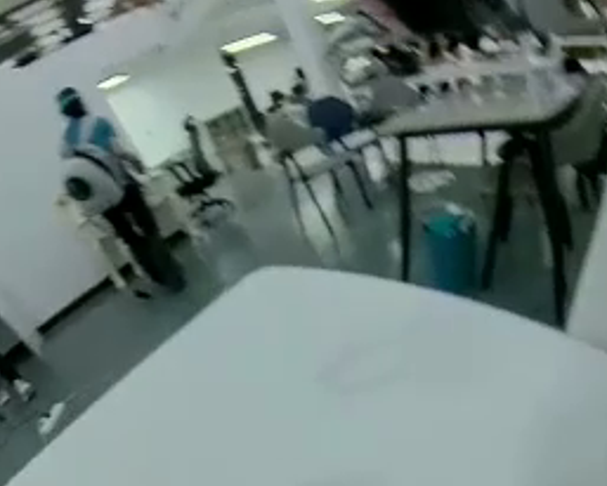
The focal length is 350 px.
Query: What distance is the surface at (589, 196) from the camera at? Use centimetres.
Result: approximately 206 centimetres
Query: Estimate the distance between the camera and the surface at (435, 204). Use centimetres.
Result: approximately 265 centimetres
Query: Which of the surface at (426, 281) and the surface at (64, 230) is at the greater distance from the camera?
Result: the surface at (64, 230)
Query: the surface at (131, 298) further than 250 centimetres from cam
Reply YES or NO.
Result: YES
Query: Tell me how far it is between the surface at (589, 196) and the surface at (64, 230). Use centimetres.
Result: approximately 441 centimetres
